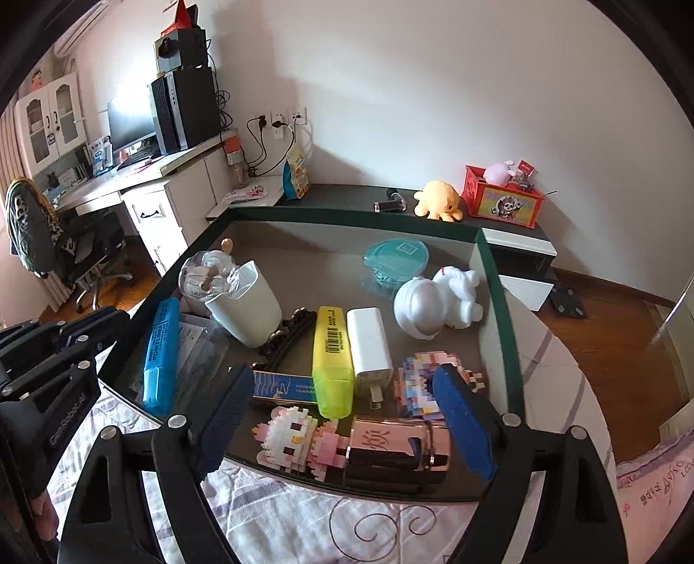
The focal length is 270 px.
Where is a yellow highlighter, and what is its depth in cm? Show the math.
Location: (333, 372)
Edge pixels: (312, 362), (351, 362)
Size in the image = 351 - 312 = 39 px
True size ≈ 2.4 cm
Depth = focal length × true size / size in the image = 270 × 2.4 / 39 = 16.6 cm
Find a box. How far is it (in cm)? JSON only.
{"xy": [509, 204], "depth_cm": 87.3}
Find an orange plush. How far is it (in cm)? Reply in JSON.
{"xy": [439, 200], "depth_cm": 86.8}
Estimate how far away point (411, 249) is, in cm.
23.9
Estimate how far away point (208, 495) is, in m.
0.12
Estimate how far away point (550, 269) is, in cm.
89.9
